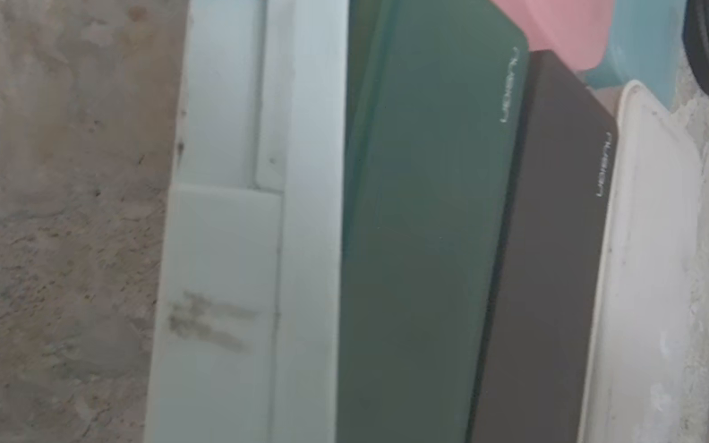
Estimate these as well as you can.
Query: Report the point-to-point distance between point 649,380 and point 88,63. Give it in mm.
Result: 295mm.
Query: Which one is closer to the lens, point 480,400 or point 705,187, in this image?
Result: Point 480,400.
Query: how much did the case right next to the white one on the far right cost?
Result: can't tell from the photo
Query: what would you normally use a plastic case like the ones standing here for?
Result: it's normally used for storing and carrying small things.
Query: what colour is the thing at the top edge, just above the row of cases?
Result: the rounded thing up there is pink.
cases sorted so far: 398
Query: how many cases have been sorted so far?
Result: 398 cases
Query: Find the depth of the dark green case located at 423,201. Give it in mm.
Result: 195mm.
